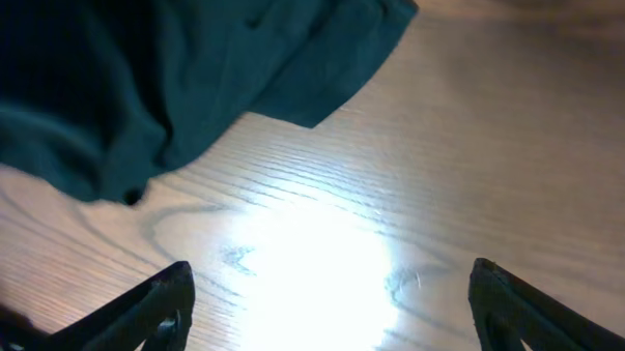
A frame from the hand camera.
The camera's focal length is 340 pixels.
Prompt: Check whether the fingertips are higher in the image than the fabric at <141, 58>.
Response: no

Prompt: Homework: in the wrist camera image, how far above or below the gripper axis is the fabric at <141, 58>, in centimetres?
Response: 3.4 up

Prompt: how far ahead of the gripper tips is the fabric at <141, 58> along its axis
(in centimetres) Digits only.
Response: 23.4

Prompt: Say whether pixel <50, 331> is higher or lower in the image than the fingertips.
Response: lower

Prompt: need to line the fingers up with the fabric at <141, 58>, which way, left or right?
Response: left

